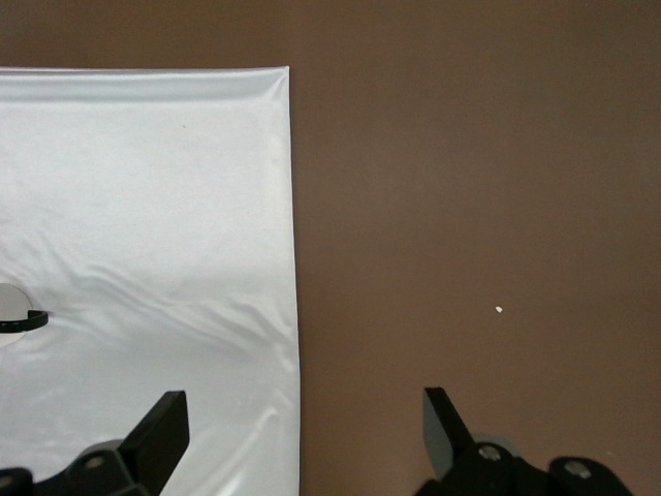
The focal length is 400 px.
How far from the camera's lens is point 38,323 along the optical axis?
0.517 meters

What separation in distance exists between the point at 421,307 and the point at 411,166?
0.674 feet

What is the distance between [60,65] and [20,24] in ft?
0.233

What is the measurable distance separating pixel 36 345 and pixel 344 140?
532mm

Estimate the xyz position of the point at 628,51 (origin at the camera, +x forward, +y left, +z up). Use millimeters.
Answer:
(573, -427, 287)

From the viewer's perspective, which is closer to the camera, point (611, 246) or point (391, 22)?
point (391, 22)

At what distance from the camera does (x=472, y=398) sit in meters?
0.604

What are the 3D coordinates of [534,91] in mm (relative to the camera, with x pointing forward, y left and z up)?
(572, -291, 228)

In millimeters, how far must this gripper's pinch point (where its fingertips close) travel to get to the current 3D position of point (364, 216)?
430

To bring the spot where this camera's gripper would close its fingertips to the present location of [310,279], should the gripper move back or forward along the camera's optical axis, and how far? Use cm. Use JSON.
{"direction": "forward", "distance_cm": 41.7}

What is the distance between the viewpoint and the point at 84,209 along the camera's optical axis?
55.8 centimetres

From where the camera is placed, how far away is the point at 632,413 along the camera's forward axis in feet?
2.022

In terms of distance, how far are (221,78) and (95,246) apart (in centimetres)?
29.7

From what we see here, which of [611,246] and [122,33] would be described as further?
[611,246]

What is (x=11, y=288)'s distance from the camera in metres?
0.561

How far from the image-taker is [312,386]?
59.3 cm

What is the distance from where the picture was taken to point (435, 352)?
0.596 meters

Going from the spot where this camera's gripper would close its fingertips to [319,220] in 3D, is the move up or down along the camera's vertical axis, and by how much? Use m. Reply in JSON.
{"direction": "up", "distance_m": 0.101}

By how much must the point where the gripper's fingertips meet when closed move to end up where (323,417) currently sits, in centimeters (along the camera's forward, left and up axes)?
(43.3, 0.3, -19.2)

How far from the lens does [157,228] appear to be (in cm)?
56.5

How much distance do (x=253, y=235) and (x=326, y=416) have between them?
11.49 inches

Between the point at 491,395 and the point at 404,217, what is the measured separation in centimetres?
30.2

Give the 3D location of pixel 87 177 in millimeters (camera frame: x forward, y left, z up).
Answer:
(555, 344, 101)

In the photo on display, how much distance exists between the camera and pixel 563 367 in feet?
1.987
